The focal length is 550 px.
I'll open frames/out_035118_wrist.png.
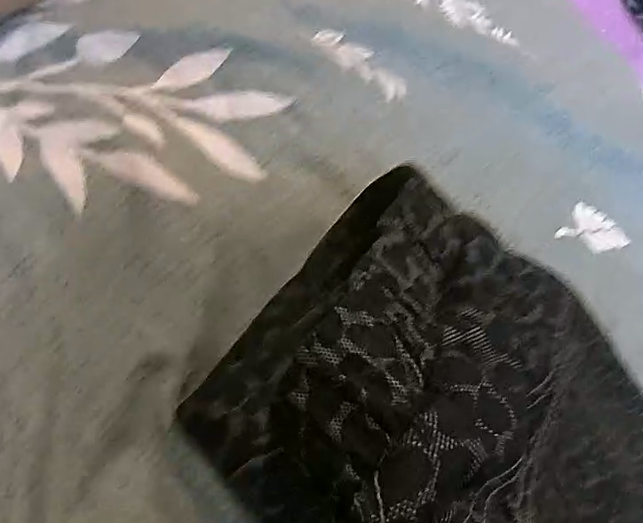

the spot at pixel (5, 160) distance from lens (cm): 19
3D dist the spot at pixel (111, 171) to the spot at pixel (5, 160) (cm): 4
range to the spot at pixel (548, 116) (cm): 40
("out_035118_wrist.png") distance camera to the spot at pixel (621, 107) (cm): 47
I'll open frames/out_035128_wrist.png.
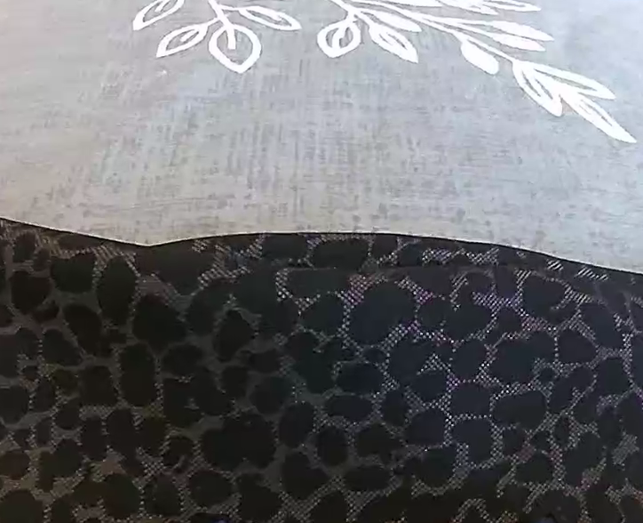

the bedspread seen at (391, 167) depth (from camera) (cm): 18
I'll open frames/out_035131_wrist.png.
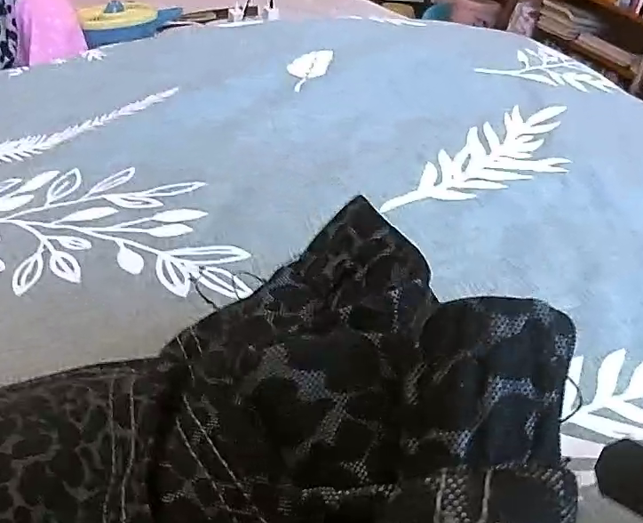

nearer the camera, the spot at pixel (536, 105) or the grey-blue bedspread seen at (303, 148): grey-blue bedspread seen at (303, 148)
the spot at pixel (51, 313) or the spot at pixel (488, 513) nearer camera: spot at pixel (488, 513)
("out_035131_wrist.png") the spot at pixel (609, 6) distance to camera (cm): 189
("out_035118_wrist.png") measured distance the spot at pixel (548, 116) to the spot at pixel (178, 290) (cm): 33
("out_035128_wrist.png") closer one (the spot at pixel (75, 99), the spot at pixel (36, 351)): spot at pixel (36, 351)
